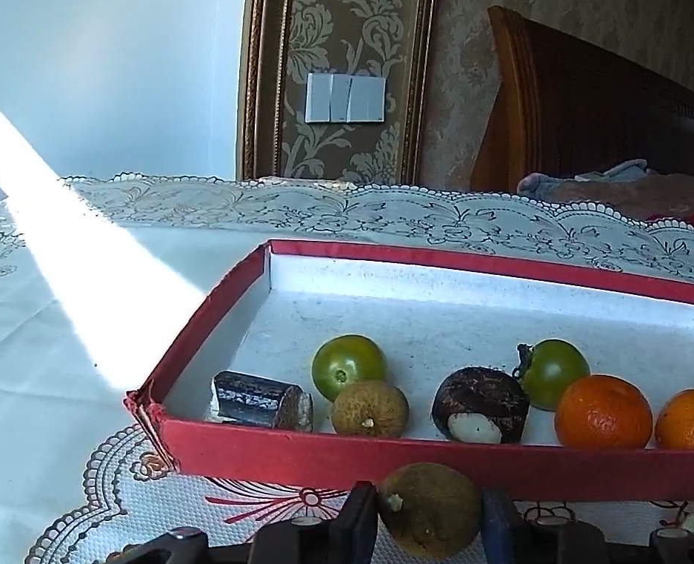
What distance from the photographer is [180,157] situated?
2.869 ft

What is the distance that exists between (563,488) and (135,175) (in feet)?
2.105

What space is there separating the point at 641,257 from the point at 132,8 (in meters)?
0.790

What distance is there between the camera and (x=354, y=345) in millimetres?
239

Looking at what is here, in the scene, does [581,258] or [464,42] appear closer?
[581,258]

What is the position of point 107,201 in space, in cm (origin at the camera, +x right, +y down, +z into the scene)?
(-27.4, -9.8, 59.0)

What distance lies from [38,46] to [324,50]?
0.478 meters

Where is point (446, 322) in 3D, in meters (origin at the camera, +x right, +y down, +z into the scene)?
(0.060, 0.024, 0.328)

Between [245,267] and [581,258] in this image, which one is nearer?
[245,267]

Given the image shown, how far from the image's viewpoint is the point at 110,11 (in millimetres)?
730

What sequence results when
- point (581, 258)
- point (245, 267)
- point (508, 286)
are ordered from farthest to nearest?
point (581, 258)
point (508, 286)
point (245, 267)

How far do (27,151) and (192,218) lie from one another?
0.432 m

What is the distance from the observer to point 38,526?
0.543 ft

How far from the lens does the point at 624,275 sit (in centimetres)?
34.0

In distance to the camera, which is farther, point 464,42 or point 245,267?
point 464,42

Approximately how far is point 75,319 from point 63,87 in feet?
1.958

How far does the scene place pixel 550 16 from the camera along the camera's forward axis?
1.320 m

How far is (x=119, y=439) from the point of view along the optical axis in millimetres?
217

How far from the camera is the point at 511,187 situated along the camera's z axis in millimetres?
1227

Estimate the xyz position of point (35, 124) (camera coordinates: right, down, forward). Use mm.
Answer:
(-482, -254, 732)

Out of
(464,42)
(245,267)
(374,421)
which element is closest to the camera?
(374,421)

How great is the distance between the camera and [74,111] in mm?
762

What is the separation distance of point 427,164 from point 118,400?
106.1cm
